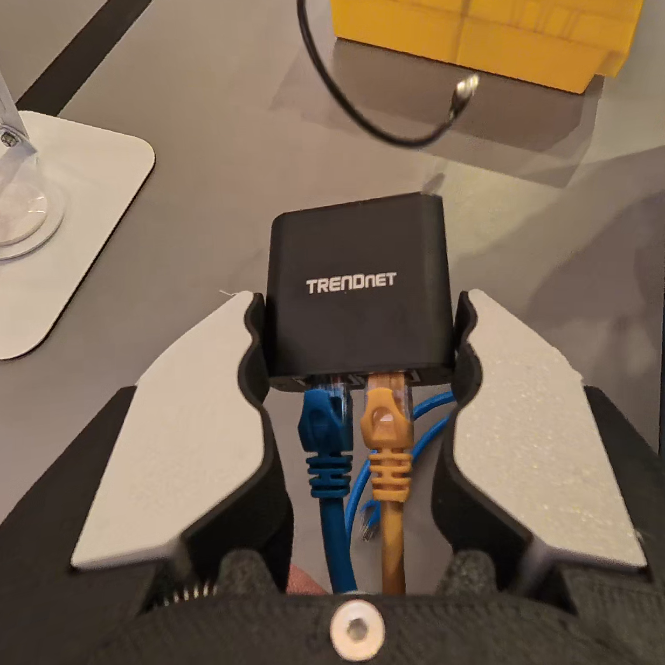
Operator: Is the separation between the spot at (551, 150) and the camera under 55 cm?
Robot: Yes.
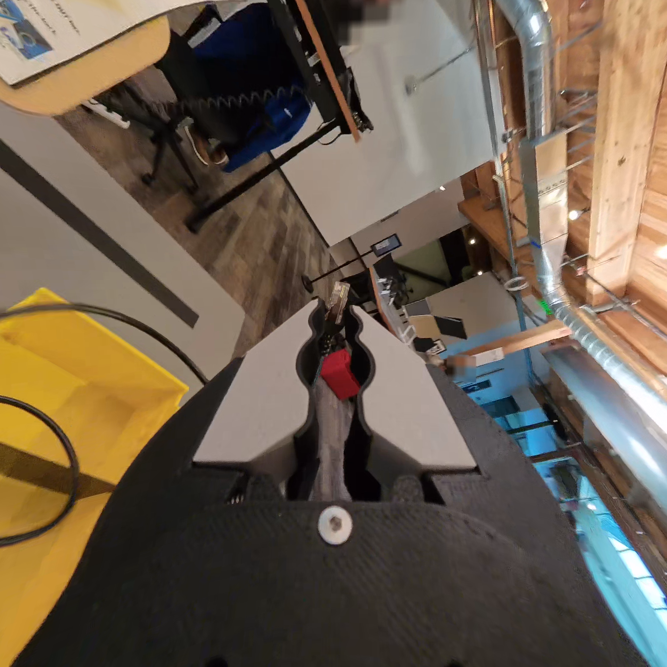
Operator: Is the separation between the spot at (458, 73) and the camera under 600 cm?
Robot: Yes.
